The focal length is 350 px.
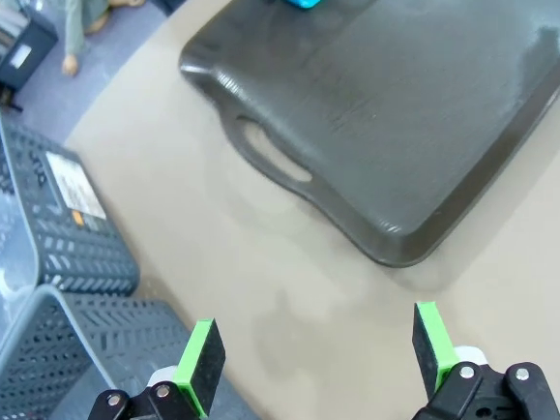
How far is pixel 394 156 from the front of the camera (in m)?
0.261

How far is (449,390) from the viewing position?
8.0 centimetres

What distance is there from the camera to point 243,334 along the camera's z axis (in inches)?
10.91

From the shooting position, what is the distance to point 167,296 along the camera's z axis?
304mm

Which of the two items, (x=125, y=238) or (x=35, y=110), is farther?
(x=35, y=110)

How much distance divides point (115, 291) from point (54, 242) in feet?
0.269

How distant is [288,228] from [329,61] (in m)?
0.151

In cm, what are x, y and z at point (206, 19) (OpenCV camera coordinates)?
(-8.2, -21.2, 34.7)

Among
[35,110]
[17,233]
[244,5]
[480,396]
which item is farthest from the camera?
[35,110]

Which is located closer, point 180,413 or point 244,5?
point 180,413

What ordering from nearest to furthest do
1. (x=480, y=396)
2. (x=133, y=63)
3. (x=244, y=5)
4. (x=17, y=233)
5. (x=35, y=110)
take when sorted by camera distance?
(x=480, y=396) → (x=17, y=233) → (x=244, y=5) → (x=133, y=63) → (x=35, y=110)

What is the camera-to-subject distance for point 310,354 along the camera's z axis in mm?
258

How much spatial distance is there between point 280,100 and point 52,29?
2.646 metres

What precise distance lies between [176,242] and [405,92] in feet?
0.781

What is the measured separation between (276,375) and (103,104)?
352mm

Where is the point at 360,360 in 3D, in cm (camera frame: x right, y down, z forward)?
(6.1, 11.4, 24.6)

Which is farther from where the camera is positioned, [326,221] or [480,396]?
[326,221]

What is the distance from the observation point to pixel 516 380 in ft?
0.247

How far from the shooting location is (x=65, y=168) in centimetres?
31.6

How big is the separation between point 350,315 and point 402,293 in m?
0.043

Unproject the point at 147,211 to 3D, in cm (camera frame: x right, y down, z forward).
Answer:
(-12.9, 0.1, 32.5)

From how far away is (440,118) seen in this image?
254mm

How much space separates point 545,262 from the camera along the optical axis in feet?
0.705
